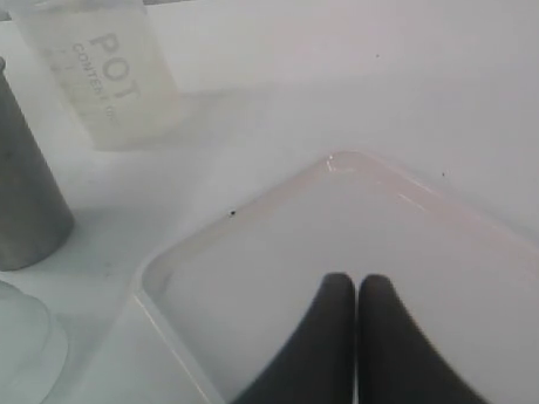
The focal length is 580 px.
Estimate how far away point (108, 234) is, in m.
0.405
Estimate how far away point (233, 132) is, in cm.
48.8
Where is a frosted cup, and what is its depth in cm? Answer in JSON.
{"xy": [74, 4], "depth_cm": 41.8}
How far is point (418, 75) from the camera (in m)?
0.516
